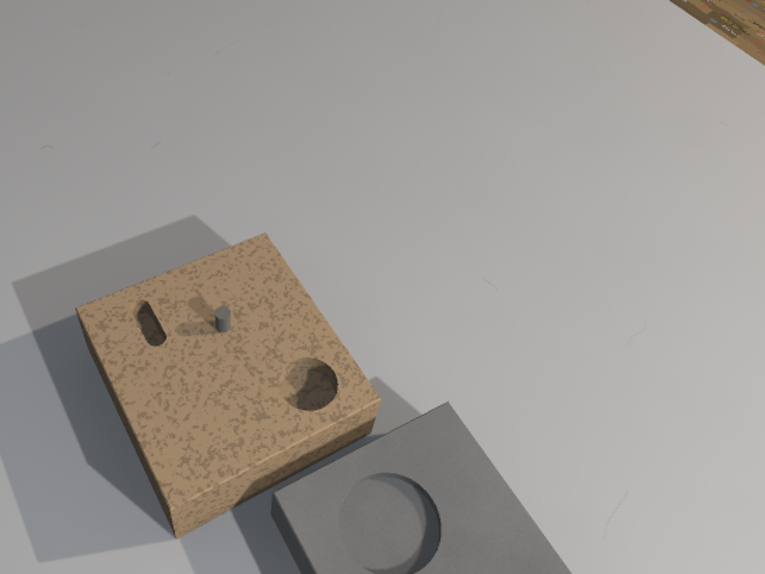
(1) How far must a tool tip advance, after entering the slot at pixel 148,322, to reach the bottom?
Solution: Approximately 0.009 meters.
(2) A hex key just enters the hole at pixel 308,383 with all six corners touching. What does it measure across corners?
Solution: Approximately 0.022 meters.
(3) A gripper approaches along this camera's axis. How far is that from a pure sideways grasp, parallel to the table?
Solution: Approximately 53°.
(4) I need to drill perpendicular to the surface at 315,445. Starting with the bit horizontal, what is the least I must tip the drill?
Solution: Approximately 0°.
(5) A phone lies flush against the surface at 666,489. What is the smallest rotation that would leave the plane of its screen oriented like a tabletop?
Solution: Approximately 0°.
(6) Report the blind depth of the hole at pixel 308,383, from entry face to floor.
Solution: Approximately 0.009 meters.
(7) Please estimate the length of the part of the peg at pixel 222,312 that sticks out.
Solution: Approximately 0.009 meters.
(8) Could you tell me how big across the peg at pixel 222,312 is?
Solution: Approximately 0.006 meters.
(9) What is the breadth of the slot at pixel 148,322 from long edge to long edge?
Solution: Approximately 0.007 meters.
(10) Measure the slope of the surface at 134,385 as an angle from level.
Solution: Approximately 0°.
